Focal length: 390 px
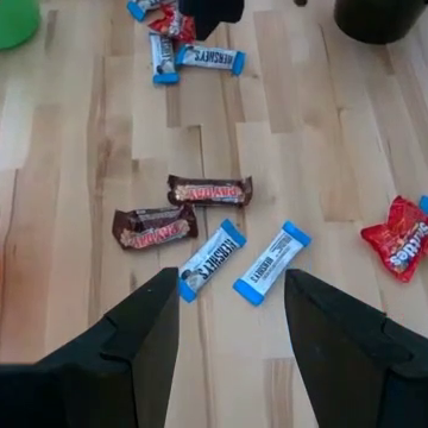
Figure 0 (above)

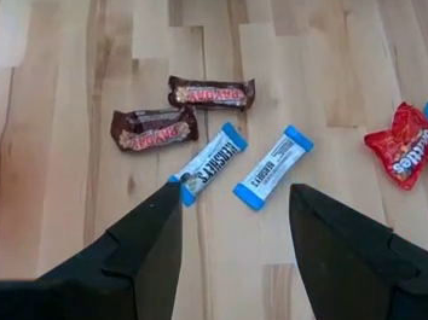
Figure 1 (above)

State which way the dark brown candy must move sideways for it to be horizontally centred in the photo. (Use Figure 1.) right
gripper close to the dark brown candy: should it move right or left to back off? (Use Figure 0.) right
